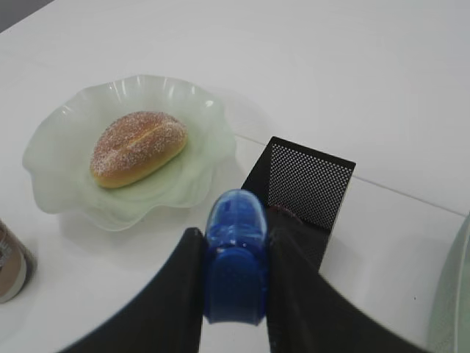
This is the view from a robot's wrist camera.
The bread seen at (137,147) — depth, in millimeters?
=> 375 mm
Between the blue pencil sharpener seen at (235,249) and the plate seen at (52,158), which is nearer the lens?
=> the blue pencil sharpener
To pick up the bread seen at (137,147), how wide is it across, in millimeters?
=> 68 mm
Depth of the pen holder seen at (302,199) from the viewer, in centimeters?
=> 34.0 cm
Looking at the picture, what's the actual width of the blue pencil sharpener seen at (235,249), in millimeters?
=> 17 mm
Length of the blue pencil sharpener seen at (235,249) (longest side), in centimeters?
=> 4.4 cm
